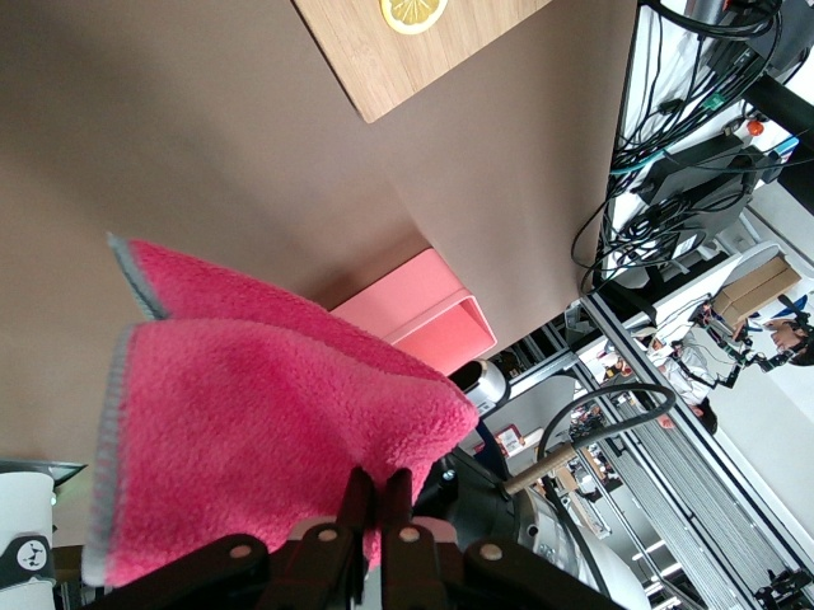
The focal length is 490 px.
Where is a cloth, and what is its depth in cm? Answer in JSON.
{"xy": [249, 399], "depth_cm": 16.4}
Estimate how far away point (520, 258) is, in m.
0.875
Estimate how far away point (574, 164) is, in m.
0.708
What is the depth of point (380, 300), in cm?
68.8
